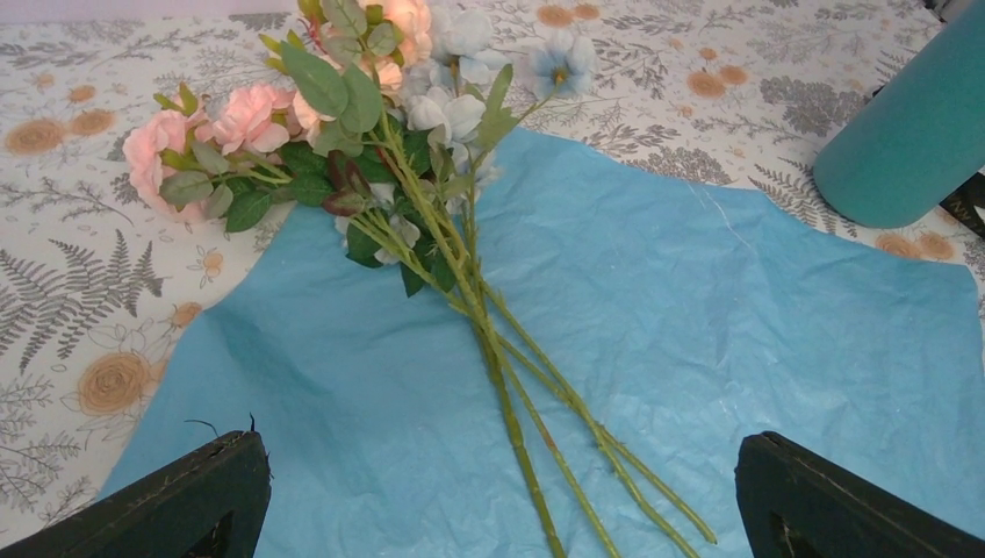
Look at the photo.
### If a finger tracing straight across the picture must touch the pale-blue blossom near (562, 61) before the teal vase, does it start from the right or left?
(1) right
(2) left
2

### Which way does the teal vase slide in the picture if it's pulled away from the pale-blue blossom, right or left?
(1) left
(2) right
2

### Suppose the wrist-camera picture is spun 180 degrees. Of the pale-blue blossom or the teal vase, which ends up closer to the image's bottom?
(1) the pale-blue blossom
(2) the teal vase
1

